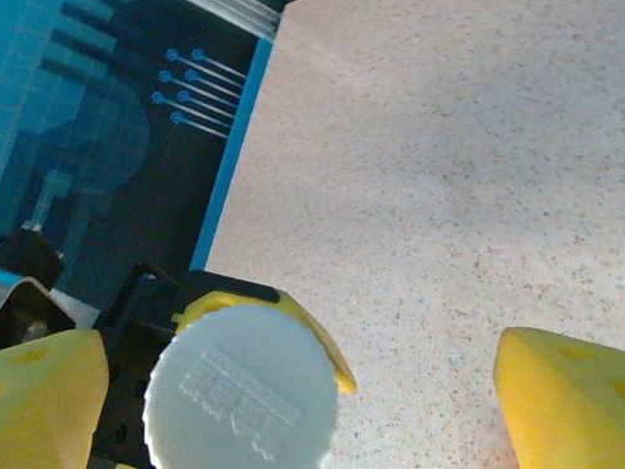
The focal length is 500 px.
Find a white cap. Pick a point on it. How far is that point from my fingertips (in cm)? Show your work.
Where the fingertips would meet: pixel (299, 354), depth ≈ 9.3 cm
White cap: pixel (241, 396), depth ≈ 10.4 cm
Forward = object depth - fingertip depth = 10.4 - 9.3 = 1.1 cm
Right of the fingertips ≈ -1.2 cm
Down from the fingertips ≈ 1.3 cm
Total distance = √(forward² + right² + down²) = √(1.1² + (-1.2)² + 1.3²) = 2.1 cm
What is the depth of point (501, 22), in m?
0.429
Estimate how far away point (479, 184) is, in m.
0.395
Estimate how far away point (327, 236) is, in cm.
53.0
